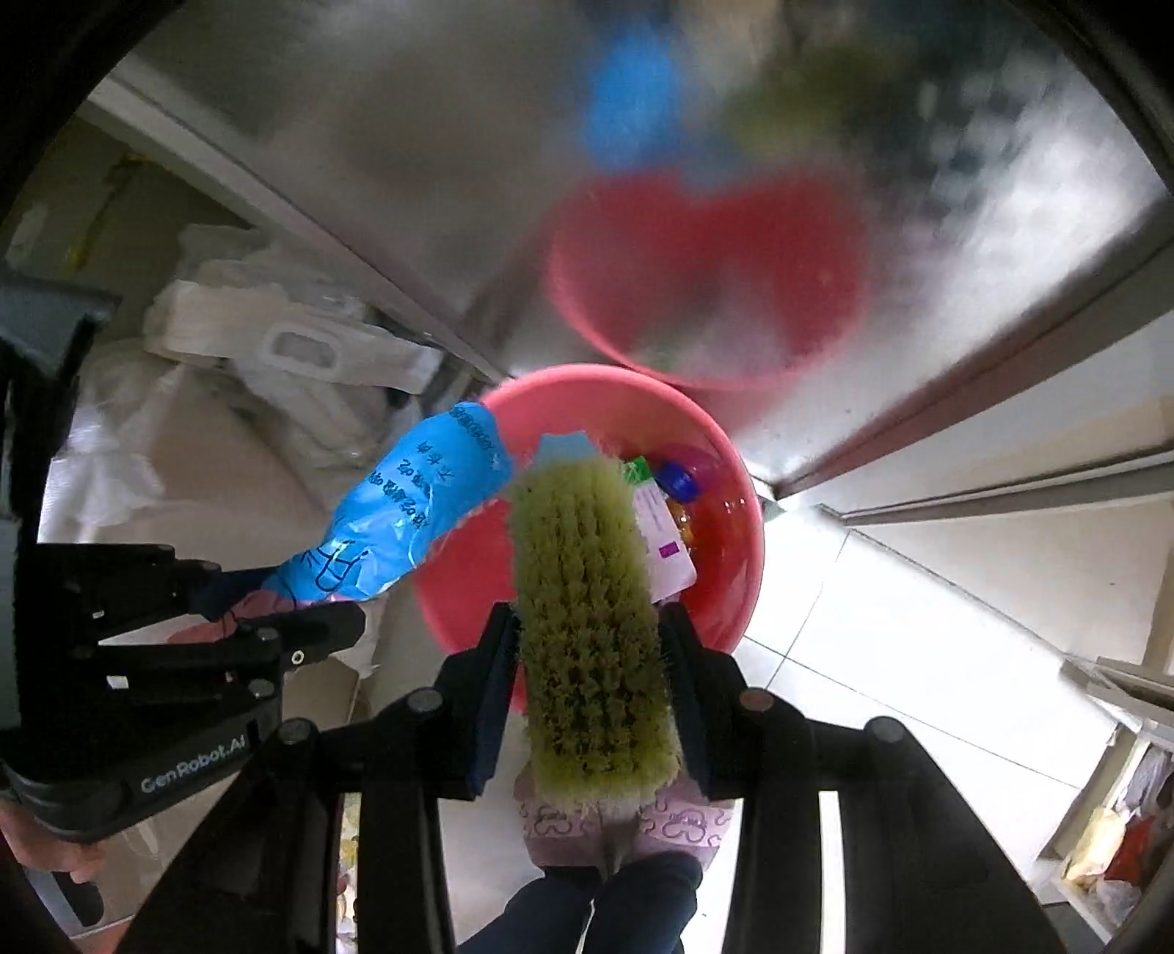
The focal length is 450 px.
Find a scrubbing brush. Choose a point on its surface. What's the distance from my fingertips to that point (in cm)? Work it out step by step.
Where the fingertips would meet: pixel (596, 622), depth: about 12.9 cm
Scrubbing brush: pixel (596, 693), depth: about 9.8 cm
Forward = object depth - fingertip depth = 9.8 - 12.9 = -3.1 cm
Right of the fingertips: about 0.0 cm
Down from the fingertips: about 0.9 cm
Straight-line distance = sqrt(forward^2 + right^2 + down^2) = sqrt((-3.1)^2 + 0.0^2 + 0.9^2) = 3.2 cm
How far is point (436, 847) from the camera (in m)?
0.046
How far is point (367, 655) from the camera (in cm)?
37.4
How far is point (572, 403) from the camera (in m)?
0.236
